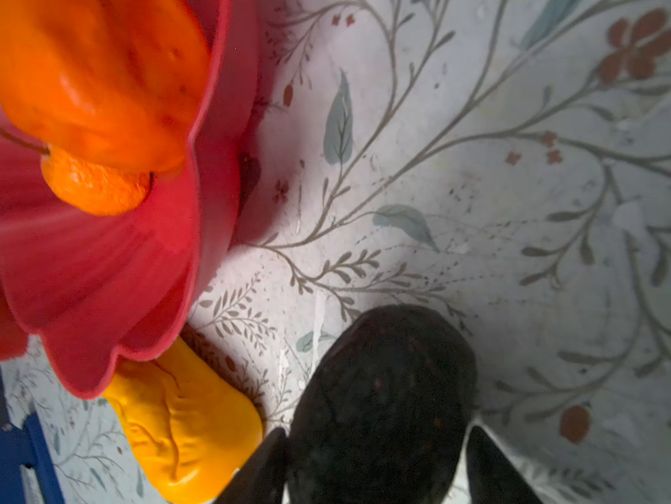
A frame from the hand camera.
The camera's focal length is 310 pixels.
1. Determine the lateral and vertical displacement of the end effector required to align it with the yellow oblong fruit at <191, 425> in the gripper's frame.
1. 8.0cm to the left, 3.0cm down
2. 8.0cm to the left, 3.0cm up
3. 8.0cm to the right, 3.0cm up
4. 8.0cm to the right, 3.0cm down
1
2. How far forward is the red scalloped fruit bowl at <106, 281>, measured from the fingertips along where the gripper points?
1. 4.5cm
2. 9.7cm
2
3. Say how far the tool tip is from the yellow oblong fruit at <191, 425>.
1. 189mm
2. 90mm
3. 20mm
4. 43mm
2
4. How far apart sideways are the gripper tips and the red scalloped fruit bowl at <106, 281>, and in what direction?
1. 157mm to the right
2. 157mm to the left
2
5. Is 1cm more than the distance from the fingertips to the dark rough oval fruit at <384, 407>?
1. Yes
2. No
2
